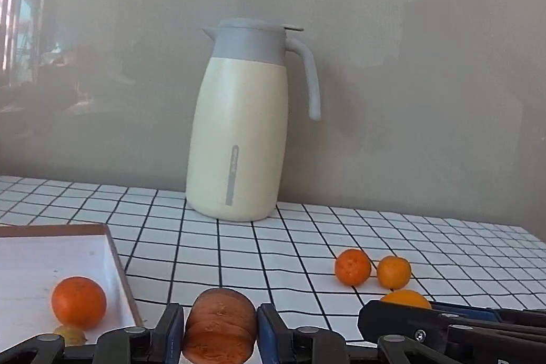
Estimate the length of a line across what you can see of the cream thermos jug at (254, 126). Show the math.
True span ≈ 26.2 cm
Edge pixels: (244, 220), (267, 22)
Span in the image = √((267 − 244)² + (220 − 22)²) = 199 px
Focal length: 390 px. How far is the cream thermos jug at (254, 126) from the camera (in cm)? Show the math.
Depth = focal length × true span ÷ span in the image = 390 × 26.2 ÷ 199 = 51.3 cm
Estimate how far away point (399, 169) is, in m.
0.65
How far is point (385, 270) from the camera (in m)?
0.39
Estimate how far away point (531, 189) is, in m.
0.66
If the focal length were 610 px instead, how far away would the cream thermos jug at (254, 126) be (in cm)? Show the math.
Depth = focal length × true span ÷ span in the image = 610 × 26.2 ÷ 199 = 80.3 cm
